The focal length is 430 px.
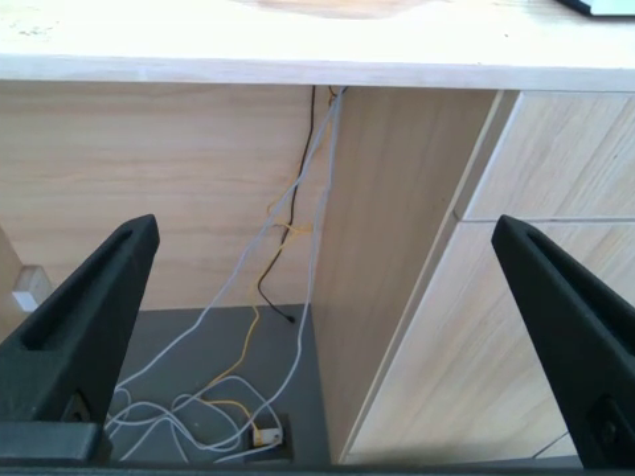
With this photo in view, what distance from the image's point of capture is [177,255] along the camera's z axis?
1.10 meters

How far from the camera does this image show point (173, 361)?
44.74 inches

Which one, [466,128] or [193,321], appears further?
[193,321]

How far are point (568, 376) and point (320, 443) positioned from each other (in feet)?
3.50

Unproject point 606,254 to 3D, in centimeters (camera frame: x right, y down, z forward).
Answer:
(34.3, 2.0, 54.2)

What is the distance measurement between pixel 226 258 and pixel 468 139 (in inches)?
32.74

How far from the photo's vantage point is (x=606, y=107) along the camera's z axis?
36.8 centimetres

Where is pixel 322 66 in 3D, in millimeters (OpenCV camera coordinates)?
(2, -123, 318)

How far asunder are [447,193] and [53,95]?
0.72 metres

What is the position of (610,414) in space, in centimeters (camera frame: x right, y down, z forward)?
(5.6, 3.4, 8.7)

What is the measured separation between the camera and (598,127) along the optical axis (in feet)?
1.26

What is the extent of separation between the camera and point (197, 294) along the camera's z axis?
1.22m

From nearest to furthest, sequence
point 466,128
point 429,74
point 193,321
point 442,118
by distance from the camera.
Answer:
1. point 429,74
2. point 466,128
3. point 442,118
4. point 193,321

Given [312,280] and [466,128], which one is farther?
[312,280]

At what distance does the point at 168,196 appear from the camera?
0.96 metres

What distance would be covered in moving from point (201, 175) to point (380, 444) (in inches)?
25.90

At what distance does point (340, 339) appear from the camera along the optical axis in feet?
2.97

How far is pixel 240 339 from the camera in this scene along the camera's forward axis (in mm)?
1191

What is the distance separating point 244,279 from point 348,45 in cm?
93.2

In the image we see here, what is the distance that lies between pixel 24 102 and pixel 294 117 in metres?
0.49

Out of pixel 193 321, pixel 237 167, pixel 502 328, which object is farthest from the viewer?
pixel 193 321

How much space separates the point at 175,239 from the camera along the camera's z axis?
1060 millimetres
